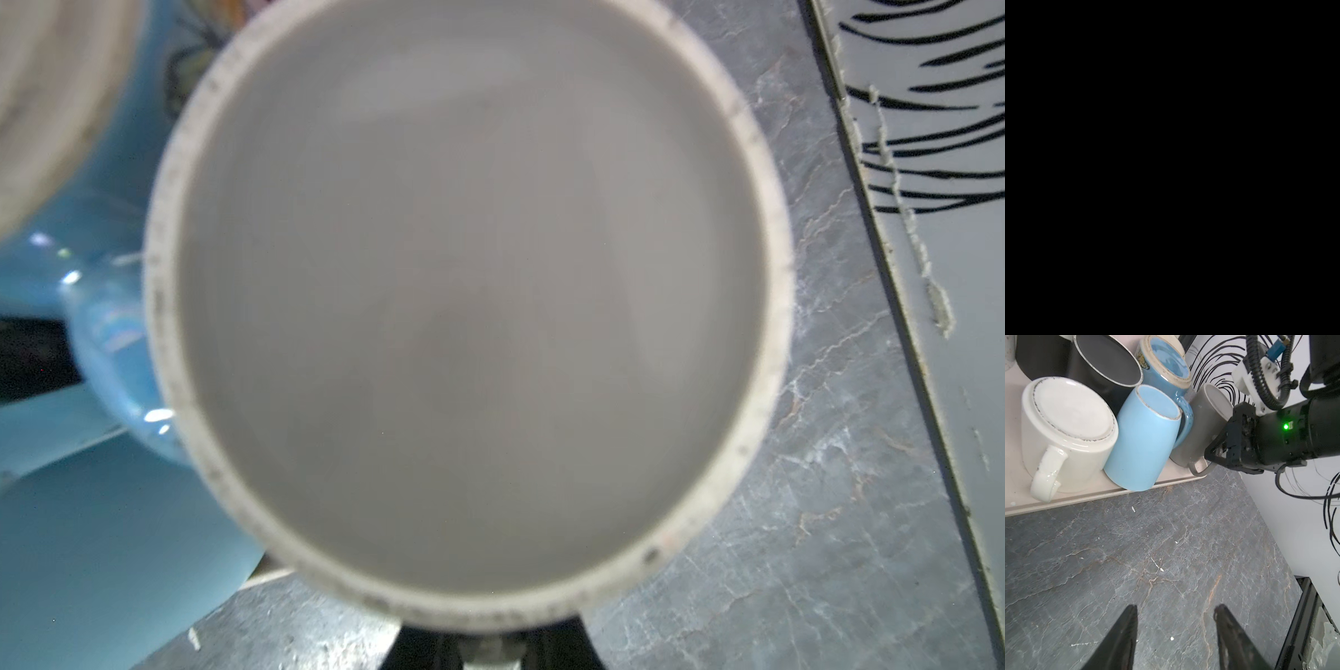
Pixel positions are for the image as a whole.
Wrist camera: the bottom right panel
the grey mug at pixel (1202, 421) sideways correction - Right by 4.3 centimeters
left-right and up-down from the gripper's centerline to the light blue mug at pixel (1143, 439) - Left by 3.5 centimeters and up by 5.6 centimeters
remaining stroke from fingertips to the light blue mug at pixel (1143, 439) - 15.4 centimeters
